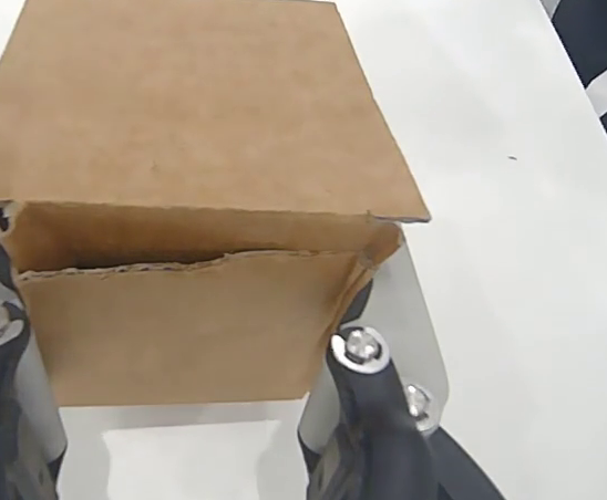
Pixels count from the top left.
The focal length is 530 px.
In three-dimensional space, how far apart are the carton at 186,146 and pixel 99,456 (inches)? Tell me briefly. Taking depth into account, the carton at 186,146 and pixel 99,456 are 4.7 inches apart.
Distance from camera to the carton at 186,146: does it exceed 2 inches? Yes
pixel 99,456 further than 8.4 inches from cam No
